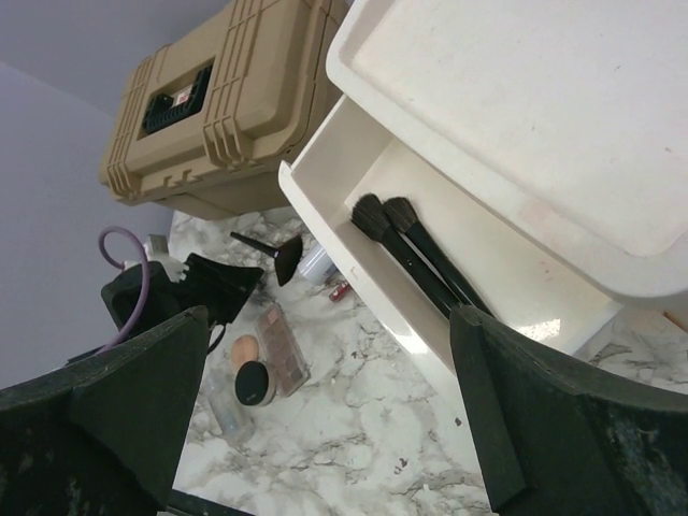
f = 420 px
Question: Is it the case that point (288, 350) is closer to the camera than point (333, 100)? Write 1 for yes and 0 for no.
Answer: 0

Question: Point (247, 81) vs point (414, 257), which is nearer the lens?
Answer: Going with point (414, 257).

Question: If I'm looking through this camera, how far away is point (626, 357) in cm?
Answer: I'd estimate 35.6 cm.

Question: Which is the more distant of point (531, 412) and point (161, 360)?
Answer: That's point (161, 360).

